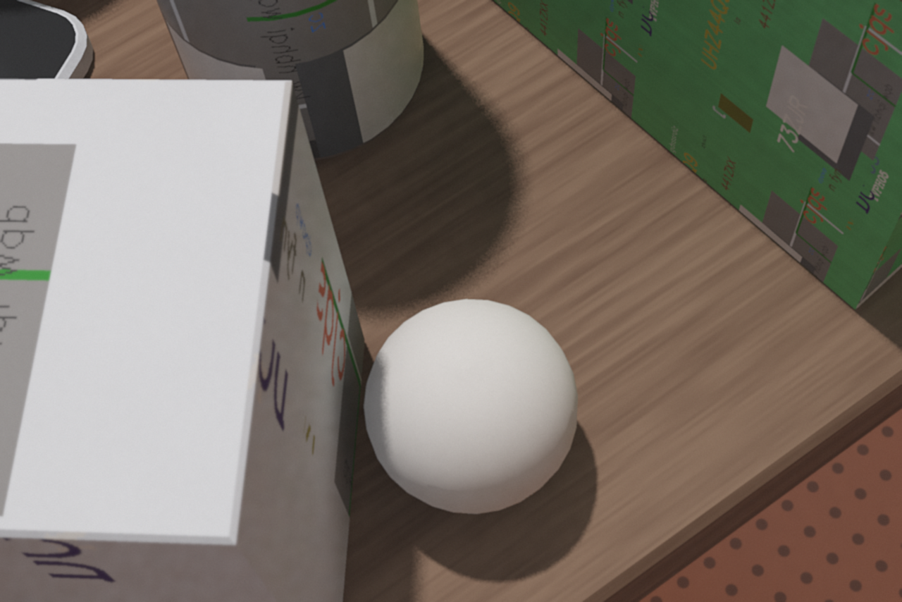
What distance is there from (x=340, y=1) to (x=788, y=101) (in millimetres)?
85

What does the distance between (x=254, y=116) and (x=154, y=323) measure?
0.113 ft

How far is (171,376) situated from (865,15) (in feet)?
0.399

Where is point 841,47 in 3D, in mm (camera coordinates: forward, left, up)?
(228, -65, 42)

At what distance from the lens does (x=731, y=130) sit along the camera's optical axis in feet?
0.897

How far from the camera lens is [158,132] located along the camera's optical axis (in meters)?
0.198

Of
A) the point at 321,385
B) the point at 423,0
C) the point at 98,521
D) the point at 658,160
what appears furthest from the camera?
the point at 423,0

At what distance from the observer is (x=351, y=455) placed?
10.59 inches

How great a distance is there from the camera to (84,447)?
0.178 meters

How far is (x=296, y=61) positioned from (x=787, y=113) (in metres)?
0.094

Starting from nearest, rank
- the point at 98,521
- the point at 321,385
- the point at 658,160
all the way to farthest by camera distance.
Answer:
the point at 98,521
the point at 321,385
the point at 658,160

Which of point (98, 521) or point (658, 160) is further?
point (658, 160)

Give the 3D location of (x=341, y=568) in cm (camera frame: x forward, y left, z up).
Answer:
(25.9, 2.1, -5.0)

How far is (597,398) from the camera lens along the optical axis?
0.277 m

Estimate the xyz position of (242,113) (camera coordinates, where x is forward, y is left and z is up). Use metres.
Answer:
(0.199, 0.030, 0.027)

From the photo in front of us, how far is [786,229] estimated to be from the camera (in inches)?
11.10

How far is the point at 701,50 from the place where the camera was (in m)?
0.263

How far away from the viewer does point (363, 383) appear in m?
0.282

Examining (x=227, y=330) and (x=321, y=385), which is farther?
(x=321, y=385)

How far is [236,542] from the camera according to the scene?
0.172 meters

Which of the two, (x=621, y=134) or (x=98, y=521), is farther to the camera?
(x=621, y=134)

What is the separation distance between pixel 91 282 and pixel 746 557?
877 millimetres

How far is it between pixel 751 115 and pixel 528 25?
70mm
